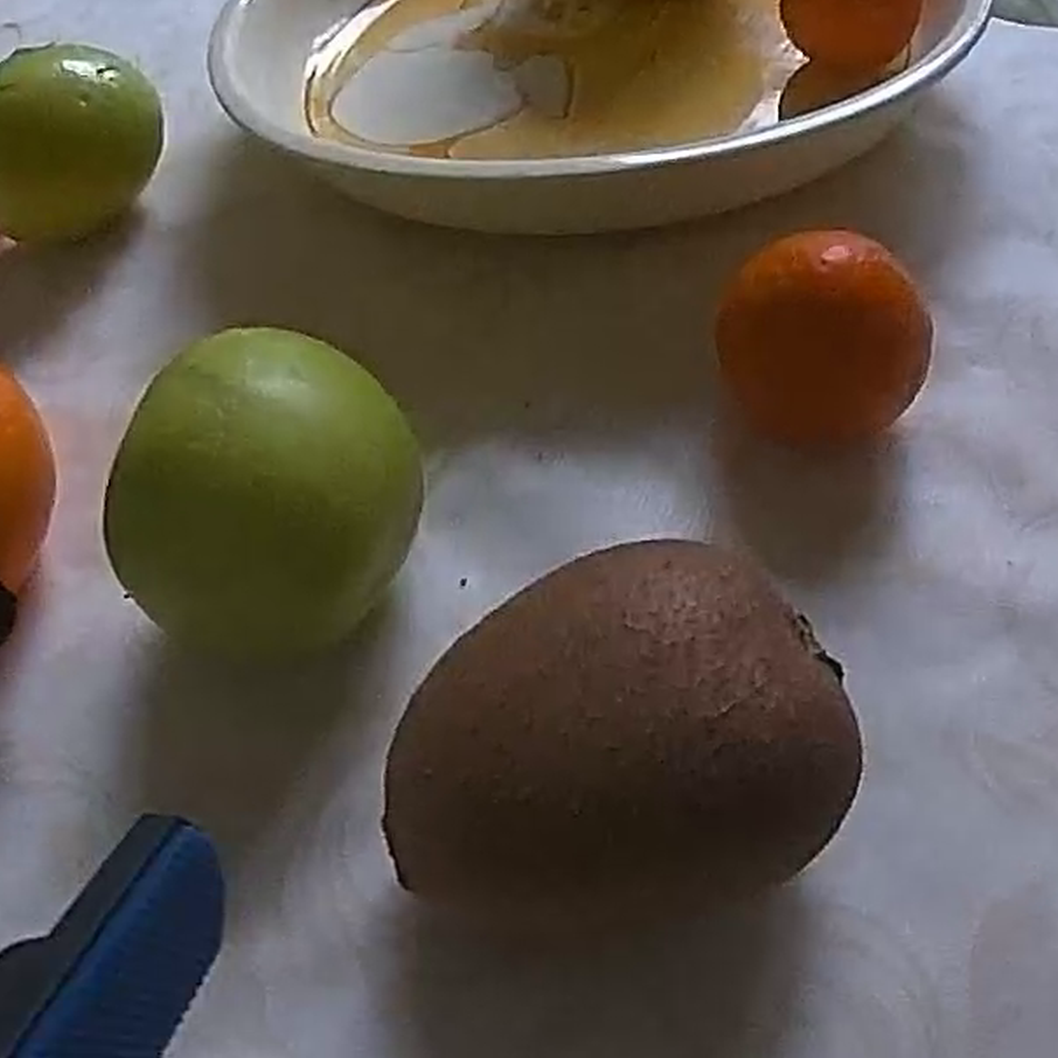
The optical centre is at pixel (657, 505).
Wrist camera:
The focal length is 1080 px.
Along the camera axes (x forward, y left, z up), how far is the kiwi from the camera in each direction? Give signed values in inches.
(4.9, 0.1, -1.0)

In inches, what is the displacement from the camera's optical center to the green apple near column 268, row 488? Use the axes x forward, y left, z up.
(5.7, 2.2, 0.2)

